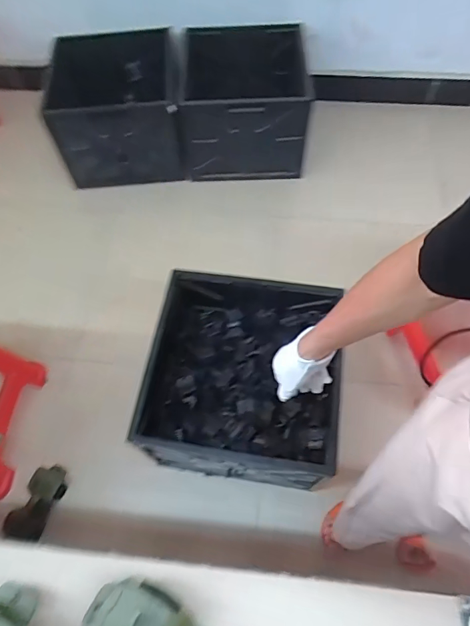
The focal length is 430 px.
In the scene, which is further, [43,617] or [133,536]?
[133,536]

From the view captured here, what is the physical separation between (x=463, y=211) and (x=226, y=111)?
1.185 m

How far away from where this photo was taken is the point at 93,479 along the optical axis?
45.21 inches

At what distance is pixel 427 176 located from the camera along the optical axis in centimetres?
144.5

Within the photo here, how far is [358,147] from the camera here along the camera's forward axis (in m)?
1.478

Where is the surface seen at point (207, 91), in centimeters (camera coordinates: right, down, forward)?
(-10.3, -82.5, 160.8)

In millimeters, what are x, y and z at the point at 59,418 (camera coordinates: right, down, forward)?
(-500, 300, 1224)

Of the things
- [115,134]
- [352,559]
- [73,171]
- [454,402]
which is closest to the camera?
[454,402]

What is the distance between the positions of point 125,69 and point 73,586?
1557 millimetres

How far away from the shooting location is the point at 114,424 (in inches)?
48.54

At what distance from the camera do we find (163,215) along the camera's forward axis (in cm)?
150.8

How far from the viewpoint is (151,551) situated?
1024mm

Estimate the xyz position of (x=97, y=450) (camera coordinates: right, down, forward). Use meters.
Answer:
(-0.381, 0.381, 1.190)

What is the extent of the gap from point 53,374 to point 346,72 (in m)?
1.494

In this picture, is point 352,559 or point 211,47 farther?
point 211,47

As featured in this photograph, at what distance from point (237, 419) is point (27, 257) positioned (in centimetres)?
96.1

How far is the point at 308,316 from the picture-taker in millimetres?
1091

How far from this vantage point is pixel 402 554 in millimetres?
994

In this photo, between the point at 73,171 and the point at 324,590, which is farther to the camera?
the point at 73,171

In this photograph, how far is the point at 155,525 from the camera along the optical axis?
3.525ft

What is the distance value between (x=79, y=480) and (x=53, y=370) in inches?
13.61

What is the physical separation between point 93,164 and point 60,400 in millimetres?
788

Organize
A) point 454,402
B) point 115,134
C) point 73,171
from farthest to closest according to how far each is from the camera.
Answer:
point 73,171
point 115,134
point 454,402
